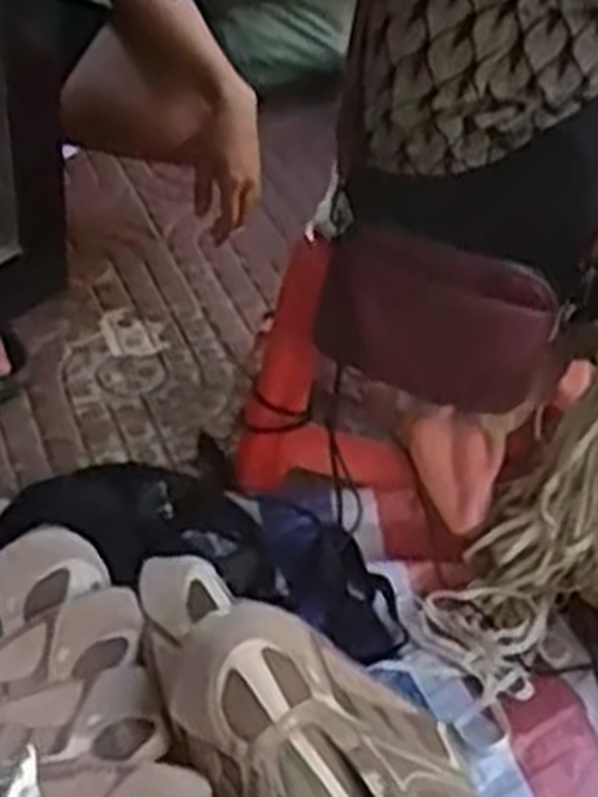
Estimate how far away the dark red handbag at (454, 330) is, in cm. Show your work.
Edge pixels: (322, 290), (550, 356)
Real size ≈ 19.9 cm
Size in pixels = √((550 - 322)² + (356 - 290)²) = 237 px
Focal length ≈ 1170 px
Distance from the camera = focal length · real size / size in pixels = 1170 · 19.9 / 237 = 98.2 cm
